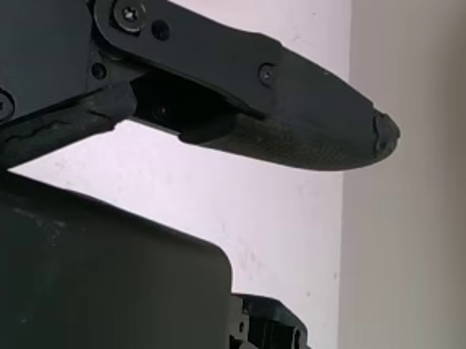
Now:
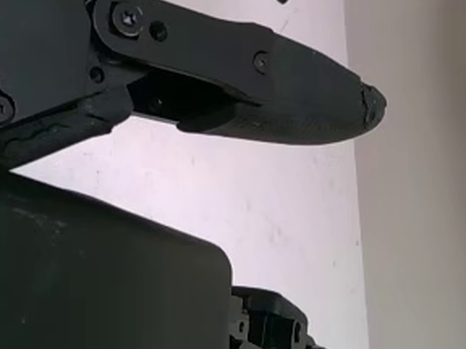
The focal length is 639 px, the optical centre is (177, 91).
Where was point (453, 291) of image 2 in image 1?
[431, 334]
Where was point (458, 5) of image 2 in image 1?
out of view
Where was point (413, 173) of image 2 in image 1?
[403, 211]
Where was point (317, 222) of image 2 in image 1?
[295, 251]
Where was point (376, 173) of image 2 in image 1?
[366, 207]
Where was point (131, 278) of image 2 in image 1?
on the gripper
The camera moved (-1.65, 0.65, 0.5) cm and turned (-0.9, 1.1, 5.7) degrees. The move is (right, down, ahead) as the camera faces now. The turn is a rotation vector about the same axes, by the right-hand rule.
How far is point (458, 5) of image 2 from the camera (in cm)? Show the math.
Match in image 1: out of view, so can't triangulate
Depth ≈ 100.3 cm
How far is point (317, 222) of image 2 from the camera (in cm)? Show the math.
Match in image 1: (295, 251)
Lens distortion: small
With the camera's turn undone = (295, 251) rotated by (0.9, -1.1, -5.7) degrees = (297, 228)
Disparity in x = 297 − 317 = -20 px
Pixels from centre = 297 − 177 = 120 px
Depth = (focal length × move right − pixels from centre × move ahead) ÷ disparity = (639 × (-1.65) − 120 × 0.5) ÷ (-20) = (-1054.35 − 60) ÷ (-20) = -1114.35 ÷ (-20) = 55.7 cm
